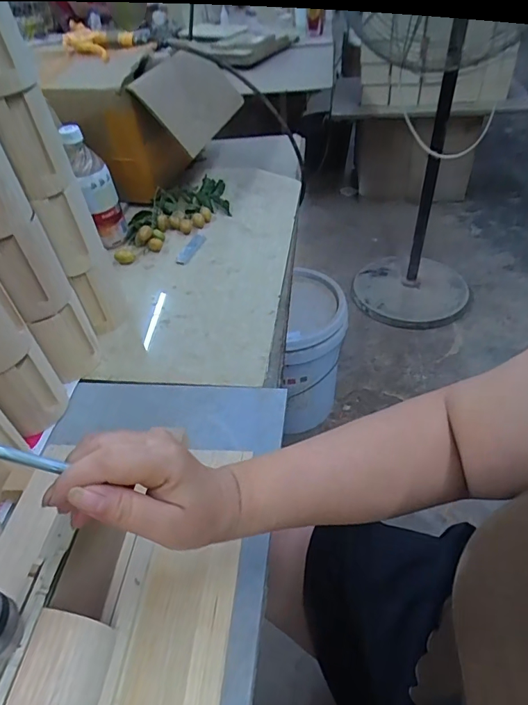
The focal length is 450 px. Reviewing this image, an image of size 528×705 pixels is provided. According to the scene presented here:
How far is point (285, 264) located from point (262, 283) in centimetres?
6.9

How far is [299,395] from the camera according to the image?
3.759 ft

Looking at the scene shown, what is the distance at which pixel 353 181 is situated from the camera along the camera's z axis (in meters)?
2.03

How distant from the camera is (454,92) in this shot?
1777 millimetres

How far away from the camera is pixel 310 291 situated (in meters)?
1.19

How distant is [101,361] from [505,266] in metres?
1.68

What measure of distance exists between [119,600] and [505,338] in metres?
1.53

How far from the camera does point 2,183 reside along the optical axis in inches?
16.25

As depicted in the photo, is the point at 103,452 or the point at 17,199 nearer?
the point at 103,452

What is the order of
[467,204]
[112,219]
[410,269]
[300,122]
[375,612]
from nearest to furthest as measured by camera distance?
[375,612], [112,219], [410,269], [467,204], [300,122]

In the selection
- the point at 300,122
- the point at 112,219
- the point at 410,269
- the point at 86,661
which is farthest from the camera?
the point at 300,122

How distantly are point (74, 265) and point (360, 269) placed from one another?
55.58 inches

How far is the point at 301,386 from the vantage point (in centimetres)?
112.2

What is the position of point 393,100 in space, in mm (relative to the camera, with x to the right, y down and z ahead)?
(491, -955, 1722)

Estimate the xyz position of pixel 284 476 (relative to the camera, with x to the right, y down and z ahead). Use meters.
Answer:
(0.014, 0.083, 0.304)

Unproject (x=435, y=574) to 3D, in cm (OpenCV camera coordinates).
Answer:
(16.2, 20.8, 42.7)

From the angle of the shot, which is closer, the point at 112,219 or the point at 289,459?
the point at 289,459

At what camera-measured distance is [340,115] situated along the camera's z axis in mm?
1789

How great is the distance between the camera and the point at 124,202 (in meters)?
0.83

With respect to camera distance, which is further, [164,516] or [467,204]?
[467,204]

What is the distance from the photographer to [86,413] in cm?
53.0

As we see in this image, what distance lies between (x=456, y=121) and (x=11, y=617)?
2.12 metres

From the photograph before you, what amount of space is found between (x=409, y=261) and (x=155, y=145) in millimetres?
1131
